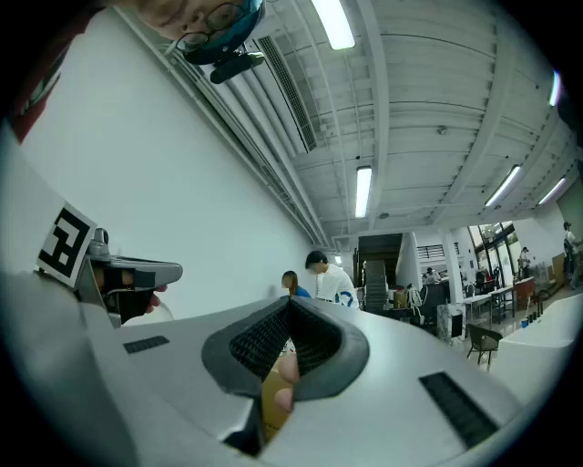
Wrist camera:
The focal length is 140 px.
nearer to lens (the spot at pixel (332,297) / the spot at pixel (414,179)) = the spot at pixel (332,297)
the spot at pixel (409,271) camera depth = 2.6 metres
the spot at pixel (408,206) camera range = 2.3 metres
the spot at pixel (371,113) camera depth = 1.1 metres
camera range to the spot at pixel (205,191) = 1.1 metres
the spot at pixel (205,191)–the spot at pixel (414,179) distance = 2.8 metres
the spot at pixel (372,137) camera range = 1.4 metres
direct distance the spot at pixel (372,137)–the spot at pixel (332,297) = 1.9 metres
